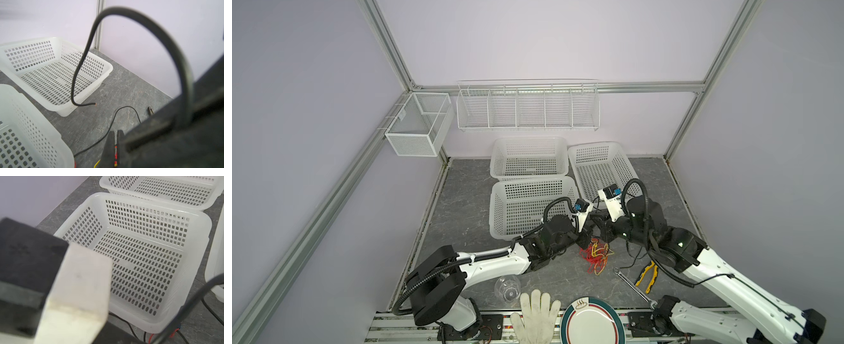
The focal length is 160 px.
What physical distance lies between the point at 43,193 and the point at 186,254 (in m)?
0.632

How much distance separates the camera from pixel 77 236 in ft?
1.522

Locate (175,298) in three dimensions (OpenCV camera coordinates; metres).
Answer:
(0.106, 0.060, 0.245)

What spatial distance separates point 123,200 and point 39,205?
1.455 ft

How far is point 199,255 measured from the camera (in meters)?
0.269

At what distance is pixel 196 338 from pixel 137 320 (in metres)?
0.148

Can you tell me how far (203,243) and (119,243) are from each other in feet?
0.808

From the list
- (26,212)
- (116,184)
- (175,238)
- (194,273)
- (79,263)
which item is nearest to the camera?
(79,263)

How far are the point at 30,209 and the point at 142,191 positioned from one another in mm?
464

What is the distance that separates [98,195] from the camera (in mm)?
468

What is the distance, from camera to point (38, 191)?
0.684 meters

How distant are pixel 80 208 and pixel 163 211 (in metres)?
0.232

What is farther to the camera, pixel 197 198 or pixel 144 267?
pixel 197 198

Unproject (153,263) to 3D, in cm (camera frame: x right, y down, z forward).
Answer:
(11.3, 0.8, 40.9)

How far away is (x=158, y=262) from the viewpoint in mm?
403

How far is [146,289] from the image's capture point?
1.222ft

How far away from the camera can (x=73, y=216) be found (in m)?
0.446

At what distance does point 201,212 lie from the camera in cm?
32.0

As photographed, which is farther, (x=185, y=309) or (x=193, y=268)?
(x=193, y=268)

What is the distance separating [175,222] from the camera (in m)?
0.365

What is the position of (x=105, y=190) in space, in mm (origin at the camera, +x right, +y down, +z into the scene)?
(-25, -274, 668)

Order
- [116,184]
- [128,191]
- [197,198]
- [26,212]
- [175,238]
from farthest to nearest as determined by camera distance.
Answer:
1. [26,212]
2. [116,184]
3. [197,198]
4. [128,191]
5. [175,238]

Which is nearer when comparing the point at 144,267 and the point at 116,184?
the point at 144,267
